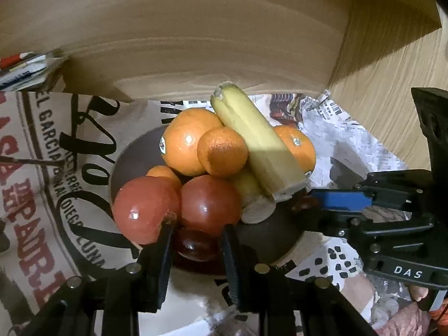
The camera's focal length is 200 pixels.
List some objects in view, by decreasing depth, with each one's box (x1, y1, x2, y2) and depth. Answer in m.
1. orange fruit: [273, 125, 316, 174], 0.172 m
2. orange fruit: [159, 108, 222, 177], 0.168 m
3. orange fruit: [146, 165, 182, 191], 0.162 m
4. dark brown bowl: [109, 126, 302, 275], 0.160 m
5. yellow banana: [211, 82, 307, 202], 0.137 m
6. orange fruit: [197, 126, 248, 178], 0.137 m
7. red tomato: [181, 175, 241, 237], 0.135 m
8. red tomato: [112, 176, 180, 245], 0.121 m

